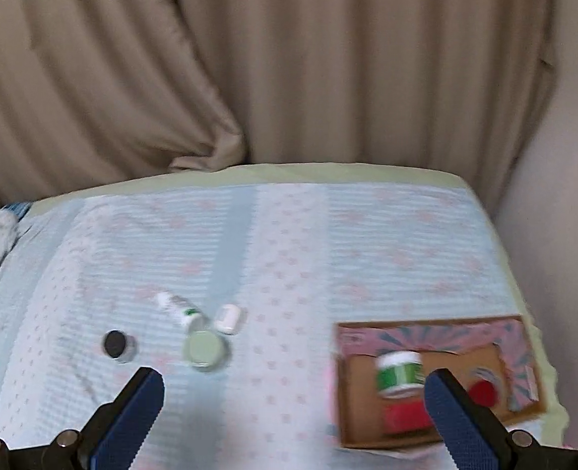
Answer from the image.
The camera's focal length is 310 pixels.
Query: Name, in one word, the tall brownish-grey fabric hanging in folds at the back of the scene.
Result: Curtain
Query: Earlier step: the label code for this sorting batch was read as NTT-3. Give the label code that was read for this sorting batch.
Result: NTT-3
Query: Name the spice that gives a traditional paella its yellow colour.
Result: Saffron
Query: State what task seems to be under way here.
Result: Packing small items into a box
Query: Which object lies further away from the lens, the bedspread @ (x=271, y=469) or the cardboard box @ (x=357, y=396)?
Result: cardboard box
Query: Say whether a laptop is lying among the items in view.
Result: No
